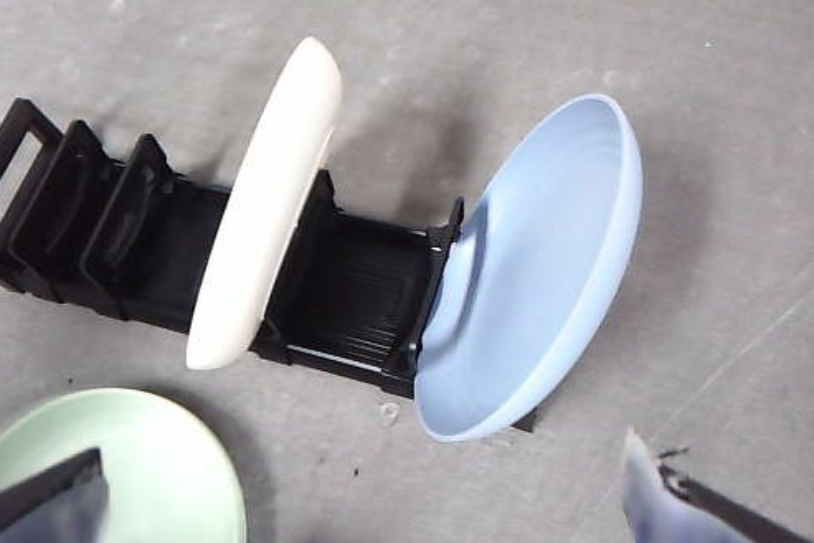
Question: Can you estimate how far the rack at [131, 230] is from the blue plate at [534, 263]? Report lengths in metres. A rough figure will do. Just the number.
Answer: 0.29

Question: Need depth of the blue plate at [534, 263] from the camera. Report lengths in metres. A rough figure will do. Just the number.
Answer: 0.43

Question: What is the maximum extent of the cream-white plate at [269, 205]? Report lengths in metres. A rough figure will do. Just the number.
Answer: 0.18

